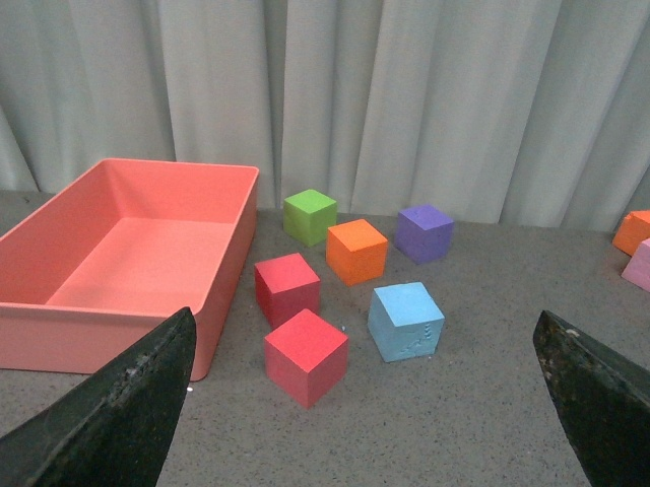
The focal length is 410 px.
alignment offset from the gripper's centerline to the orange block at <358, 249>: right by 0.03 m and down by 0.20 m
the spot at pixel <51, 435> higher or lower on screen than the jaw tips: lower
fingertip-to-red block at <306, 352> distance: 0.29 m
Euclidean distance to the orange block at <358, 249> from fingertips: 0.43 m
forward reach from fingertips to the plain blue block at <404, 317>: 0.25 m
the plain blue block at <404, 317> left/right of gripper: right
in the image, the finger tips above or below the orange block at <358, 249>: below
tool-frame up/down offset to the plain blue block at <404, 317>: down by 0.21 m
